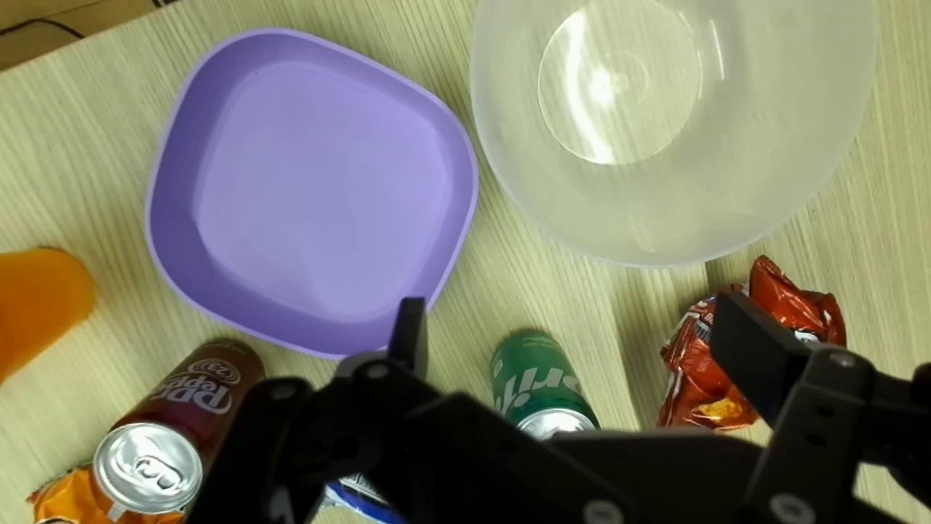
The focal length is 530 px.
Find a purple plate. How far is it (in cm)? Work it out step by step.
Position in the image: (320, 196)
Endpoints: (164, 136), (457, 257)
Size in the image = sqrt((457 - 164)^2 + (257 - 136)^2) = 317 px
Physical size: about 18.7 cm
Distance = focal length * physical size / size in the image = 530 * 18.7 / 317 = 31.3 cm
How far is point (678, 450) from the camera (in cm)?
9.4
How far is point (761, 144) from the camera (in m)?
0.32
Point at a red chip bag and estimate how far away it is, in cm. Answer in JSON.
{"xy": [708, 386], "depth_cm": 33.6}
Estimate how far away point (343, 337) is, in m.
0.36
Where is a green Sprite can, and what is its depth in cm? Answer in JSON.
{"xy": [534, 371], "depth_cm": 31.4}
